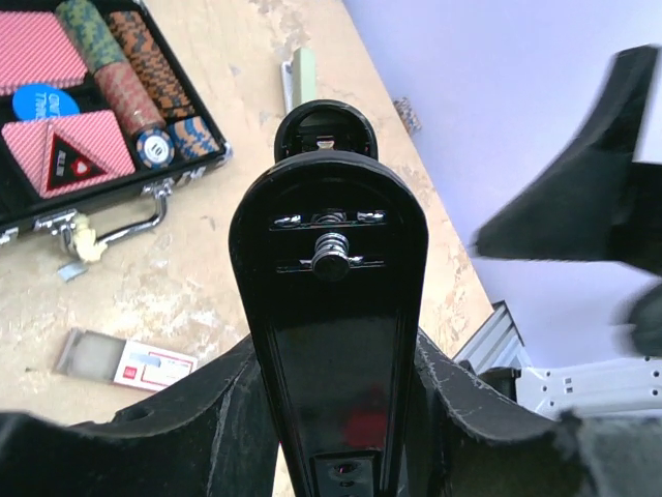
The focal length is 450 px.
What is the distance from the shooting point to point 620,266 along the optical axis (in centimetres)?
70.2

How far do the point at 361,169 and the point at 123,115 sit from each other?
0.444 metres

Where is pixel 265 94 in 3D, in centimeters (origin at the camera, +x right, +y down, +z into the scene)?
(-9.1, -21.6, 63.6)

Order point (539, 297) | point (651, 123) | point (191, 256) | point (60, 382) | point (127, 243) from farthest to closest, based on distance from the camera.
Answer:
point (539, 297) → point (651, 123) → point (191, 256) → point (127, 243) → point (60, 382)

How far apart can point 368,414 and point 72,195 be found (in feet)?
1.296

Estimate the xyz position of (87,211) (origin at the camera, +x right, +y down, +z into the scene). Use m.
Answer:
(-0.218, -0.033, 0.417)

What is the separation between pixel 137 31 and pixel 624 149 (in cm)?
48.4

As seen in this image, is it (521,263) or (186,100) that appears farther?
(521,263)

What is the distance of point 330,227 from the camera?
0.079 metres

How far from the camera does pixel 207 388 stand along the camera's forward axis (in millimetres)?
85

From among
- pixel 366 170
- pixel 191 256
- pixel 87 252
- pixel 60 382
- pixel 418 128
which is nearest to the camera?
pixel 366 170

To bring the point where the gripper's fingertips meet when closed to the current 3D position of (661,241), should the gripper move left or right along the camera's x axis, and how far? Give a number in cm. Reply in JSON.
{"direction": "right", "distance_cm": 14.2}

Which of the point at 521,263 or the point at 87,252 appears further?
the point at 521,263

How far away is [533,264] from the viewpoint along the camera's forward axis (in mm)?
803

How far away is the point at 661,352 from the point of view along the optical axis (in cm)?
10.3

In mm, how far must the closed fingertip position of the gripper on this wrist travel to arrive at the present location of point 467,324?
677

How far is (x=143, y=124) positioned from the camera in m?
0.452

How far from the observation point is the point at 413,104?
0.862m

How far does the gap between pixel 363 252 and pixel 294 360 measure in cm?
3.5

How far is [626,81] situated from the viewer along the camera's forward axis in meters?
0.190

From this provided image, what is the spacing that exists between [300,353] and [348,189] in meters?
0.039

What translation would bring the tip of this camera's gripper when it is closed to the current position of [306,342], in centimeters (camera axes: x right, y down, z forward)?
(-1.0, -0.6, -5.5)

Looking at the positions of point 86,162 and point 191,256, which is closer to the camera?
point 86,162

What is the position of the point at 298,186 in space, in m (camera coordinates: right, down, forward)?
(-0.005, -0.011, 0.077)

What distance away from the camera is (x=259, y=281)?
8.6 cm

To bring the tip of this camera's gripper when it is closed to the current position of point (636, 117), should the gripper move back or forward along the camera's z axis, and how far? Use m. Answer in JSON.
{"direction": "forward", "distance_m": 0.039}

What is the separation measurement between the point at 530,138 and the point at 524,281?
26.8 centimetres
